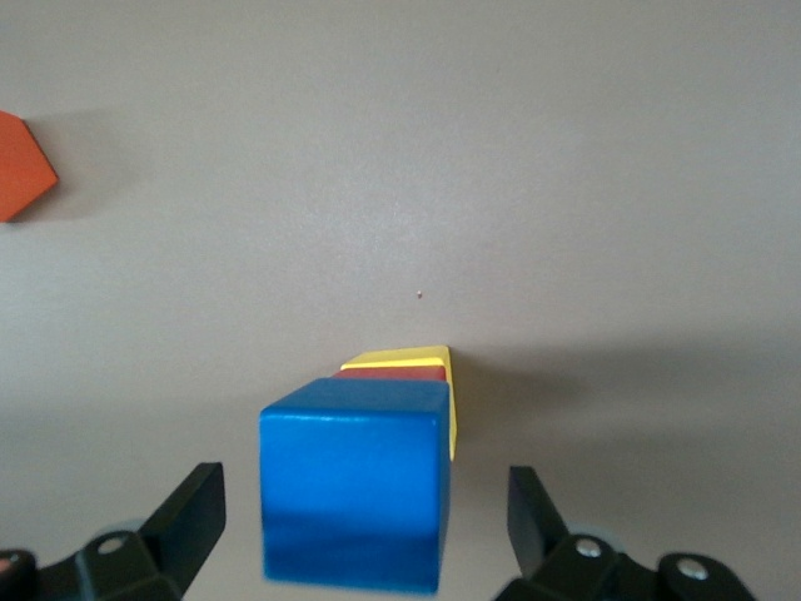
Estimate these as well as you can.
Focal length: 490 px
lateral move to align with the blue cube located at (354,481): left by 0.2cm
the blue cube located at (354,481) depth value: 12.1cm
